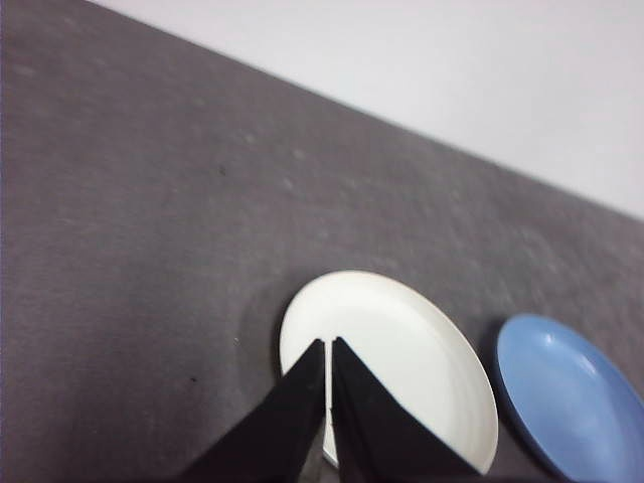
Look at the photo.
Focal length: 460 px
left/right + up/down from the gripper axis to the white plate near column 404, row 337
2.8 inches to the right, then 6.6 inches down

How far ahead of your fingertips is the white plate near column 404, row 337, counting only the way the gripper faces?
~10.7 inches

